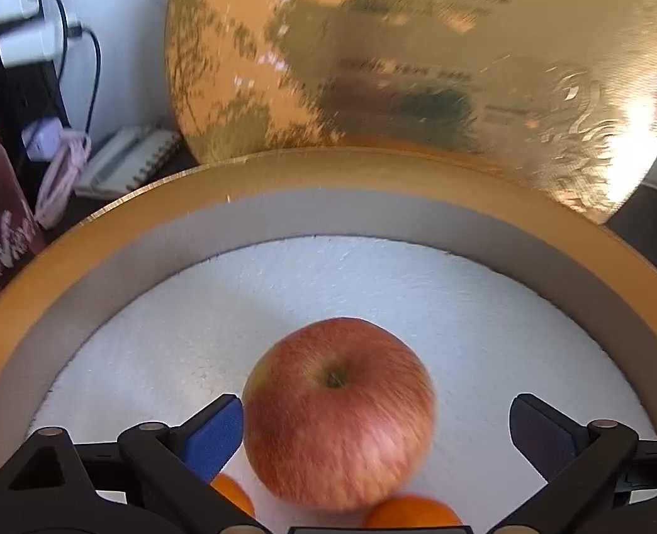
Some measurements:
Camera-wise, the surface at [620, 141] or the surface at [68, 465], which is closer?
the surface at [68, 465]
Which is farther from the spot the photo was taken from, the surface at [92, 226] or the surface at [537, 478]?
the surface at [92, 226]
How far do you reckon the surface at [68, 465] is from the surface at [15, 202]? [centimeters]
roughly 24.9 cm
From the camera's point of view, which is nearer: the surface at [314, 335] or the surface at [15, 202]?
the surface at [314, 335]
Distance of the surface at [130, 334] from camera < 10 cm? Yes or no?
no
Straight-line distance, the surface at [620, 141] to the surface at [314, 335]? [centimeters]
roughly 23.6 cm
